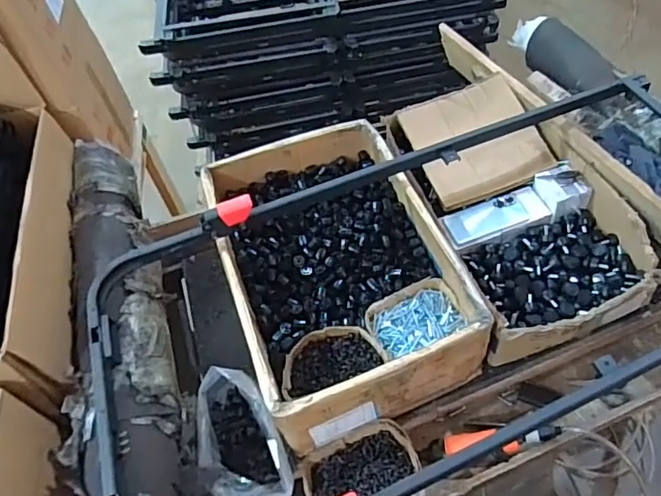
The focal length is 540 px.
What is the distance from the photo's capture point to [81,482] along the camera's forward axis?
0.751m

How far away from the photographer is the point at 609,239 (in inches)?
38.32

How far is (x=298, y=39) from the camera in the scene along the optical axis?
1618 mm

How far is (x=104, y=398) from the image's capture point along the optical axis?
76.3cm

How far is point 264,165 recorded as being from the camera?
1099 mm

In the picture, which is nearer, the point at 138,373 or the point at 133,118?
the point at 138,373

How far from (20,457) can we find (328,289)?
1.596ft

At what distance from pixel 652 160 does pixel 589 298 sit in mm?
298

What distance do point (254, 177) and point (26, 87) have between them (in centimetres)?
42.7

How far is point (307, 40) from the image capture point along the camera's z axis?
5.318 ft

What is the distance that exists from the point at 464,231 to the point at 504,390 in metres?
0.301

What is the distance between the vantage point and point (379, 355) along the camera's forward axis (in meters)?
0.893

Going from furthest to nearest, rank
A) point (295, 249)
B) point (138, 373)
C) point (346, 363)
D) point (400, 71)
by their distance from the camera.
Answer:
point (400, 71) > point (295, 249) > point (346, 363) > point (138, 373)

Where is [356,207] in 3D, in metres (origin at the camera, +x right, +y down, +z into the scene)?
(0.055, -0.083, 1.083)

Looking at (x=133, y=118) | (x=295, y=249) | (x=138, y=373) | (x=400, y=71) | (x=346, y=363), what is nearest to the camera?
(x=138, y=373)

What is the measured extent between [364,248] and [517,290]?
29.2 centimetres

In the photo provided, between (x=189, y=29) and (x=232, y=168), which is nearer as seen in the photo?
(x=232, y=168)

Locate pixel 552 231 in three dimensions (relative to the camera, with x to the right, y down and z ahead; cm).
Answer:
(43.1, -3.3, 99.9)

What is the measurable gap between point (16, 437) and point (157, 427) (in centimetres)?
16.0

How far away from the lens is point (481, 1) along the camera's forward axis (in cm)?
159.5

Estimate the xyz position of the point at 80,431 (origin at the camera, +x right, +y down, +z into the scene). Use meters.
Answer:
(-0.321, 0.237, 0.776)

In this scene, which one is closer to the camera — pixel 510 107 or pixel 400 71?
pixel 510 107

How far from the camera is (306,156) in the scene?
1.112 meters
